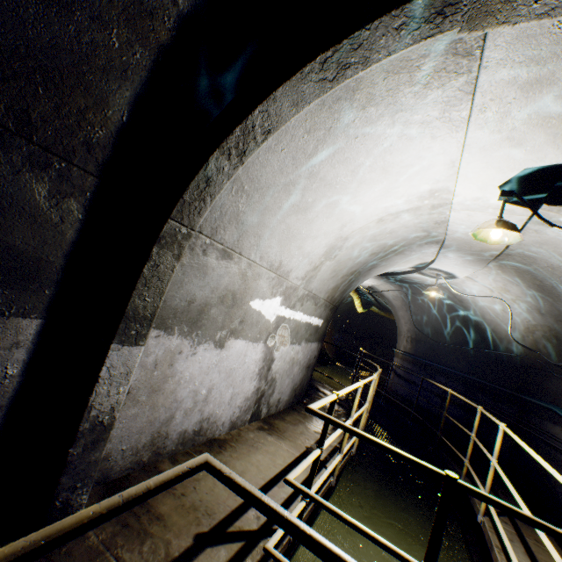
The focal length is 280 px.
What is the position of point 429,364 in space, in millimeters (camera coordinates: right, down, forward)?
(4908, 2765, 9266)

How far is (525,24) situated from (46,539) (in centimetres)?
269

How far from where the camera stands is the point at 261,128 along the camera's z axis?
1.90m

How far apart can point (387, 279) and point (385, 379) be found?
9838 mm

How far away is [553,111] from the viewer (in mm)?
1990

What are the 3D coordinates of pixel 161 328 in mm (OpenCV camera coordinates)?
(-1045, 417, 2449)

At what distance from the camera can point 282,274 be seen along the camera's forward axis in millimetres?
3840

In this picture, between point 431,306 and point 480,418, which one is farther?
point 431,306

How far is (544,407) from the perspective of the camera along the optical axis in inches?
207

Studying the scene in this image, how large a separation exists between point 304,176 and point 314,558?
14.5 feet

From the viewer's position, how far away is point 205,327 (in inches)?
115

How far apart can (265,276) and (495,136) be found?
2.58m

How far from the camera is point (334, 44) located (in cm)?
159

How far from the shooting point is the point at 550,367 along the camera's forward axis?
5391 mm

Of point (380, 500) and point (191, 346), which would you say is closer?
point (191, 346)

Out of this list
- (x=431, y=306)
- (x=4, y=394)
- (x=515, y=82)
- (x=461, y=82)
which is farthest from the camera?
(x=431, y=306)

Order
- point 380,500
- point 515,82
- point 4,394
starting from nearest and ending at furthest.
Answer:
1. point 4,394
2. point 515,82
3. point 380,500

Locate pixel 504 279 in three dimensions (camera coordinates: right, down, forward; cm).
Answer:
(441, -3, 555)

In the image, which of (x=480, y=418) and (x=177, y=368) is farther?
(x=480, y=418)

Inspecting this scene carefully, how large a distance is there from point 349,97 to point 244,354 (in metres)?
3.02

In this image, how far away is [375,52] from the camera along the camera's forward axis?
1.67m

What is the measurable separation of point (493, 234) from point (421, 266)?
411 cm

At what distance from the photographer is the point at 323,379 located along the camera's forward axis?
14281mm
